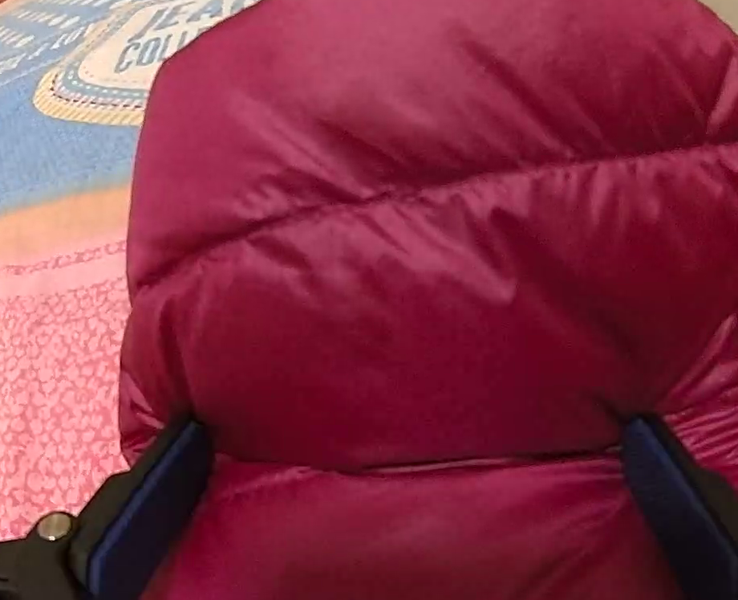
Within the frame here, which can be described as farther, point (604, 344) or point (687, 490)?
point (604, 344)

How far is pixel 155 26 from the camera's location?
1.444 feet

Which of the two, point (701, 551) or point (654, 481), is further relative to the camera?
point (654, 481)

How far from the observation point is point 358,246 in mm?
94

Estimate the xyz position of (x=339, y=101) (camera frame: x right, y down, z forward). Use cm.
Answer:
(-0.6, -3.9, 9.1)

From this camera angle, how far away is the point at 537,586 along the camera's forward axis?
0.087 meters

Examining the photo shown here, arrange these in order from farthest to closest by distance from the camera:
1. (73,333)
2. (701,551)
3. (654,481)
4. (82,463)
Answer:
(73,333) > (82,463) > (654,481) > (701,551)

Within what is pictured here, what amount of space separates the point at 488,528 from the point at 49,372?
171mm

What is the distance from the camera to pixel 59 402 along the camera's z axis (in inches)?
6.25

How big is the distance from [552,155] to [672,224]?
0.031 m

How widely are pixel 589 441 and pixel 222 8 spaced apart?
538 millimetres

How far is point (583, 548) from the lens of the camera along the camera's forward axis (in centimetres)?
9.0

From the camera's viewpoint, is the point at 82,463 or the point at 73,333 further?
the point at 73,333

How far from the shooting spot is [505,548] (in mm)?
92

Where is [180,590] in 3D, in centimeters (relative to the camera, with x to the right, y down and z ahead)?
(-4.5, 6.6, 9.2)

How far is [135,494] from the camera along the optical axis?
3.18 inches

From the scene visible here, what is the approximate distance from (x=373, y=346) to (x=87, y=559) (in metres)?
0.068

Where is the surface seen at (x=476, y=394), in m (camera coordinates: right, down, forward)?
(0.023, 0.020, 0.101)

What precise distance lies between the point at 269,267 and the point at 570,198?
0.061 metres

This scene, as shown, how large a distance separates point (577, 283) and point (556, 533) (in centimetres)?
5.5

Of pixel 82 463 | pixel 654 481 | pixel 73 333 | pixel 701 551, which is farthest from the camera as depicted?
pixel 73 333

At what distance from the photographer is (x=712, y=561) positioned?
0.201ft

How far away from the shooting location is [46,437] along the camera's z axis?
14.9 cm
